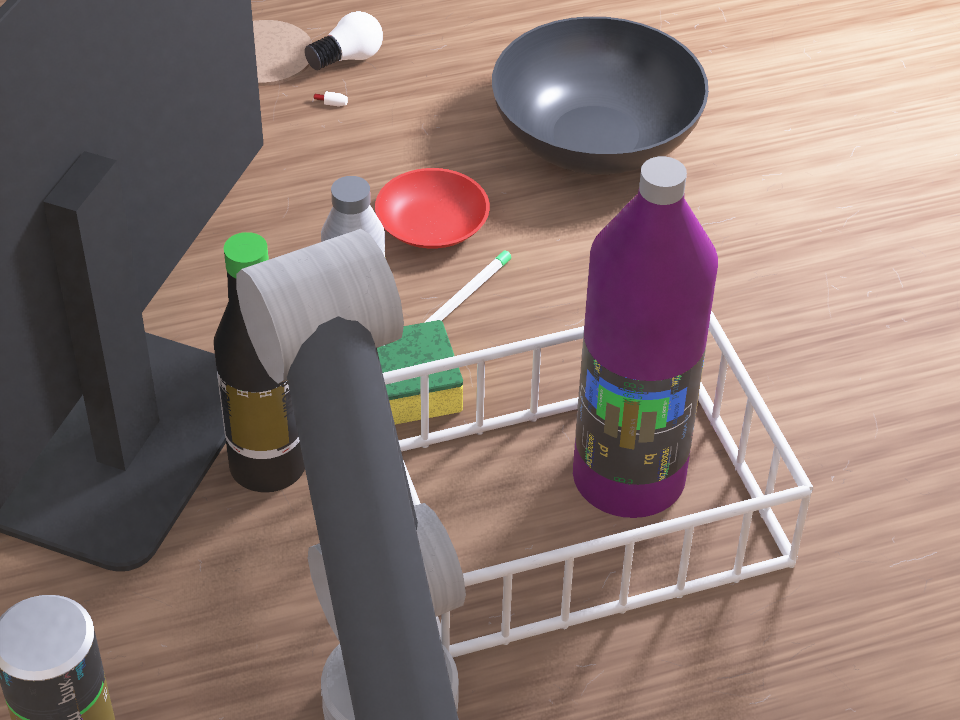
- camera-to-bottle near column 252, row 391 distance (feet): 4.5
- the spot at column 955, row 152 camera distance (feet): 5.7
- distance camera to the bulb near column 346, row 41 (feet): 5.9
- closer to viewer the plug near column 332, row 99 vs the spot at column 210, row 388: spot at column 210, row 388
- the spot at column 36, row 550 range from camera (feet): 4.7
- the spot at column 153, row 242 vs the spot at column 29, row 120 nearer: spot at column 29, row 120
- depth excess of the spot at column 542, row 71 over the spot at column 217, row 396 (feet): 0.8
